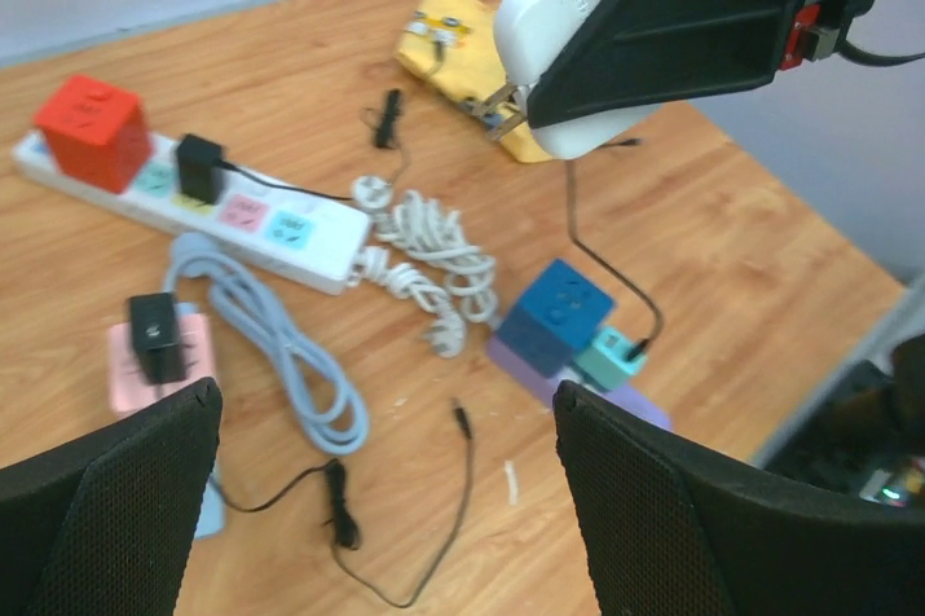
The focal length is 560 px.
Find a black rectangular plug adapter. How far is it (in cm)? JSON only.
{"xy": [153, 316], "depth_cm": 30.5}
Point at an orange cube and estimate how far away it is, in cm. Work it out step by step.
Pixel: (88, 119)
Opposite edges: (77, 179), (111, 86)
Apparent size = sqrt((111 - 77)**2 + (179 - 86)**2) = 99 px
Real size ~ 8.0 cm
Distance = focal length * real size / apparent size = 560 * 8.0 / 99 = 45.3 cm
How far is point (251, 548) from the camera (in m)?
0.381
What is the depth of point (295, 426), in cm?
42.8
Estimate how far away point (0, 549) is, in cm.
6.6
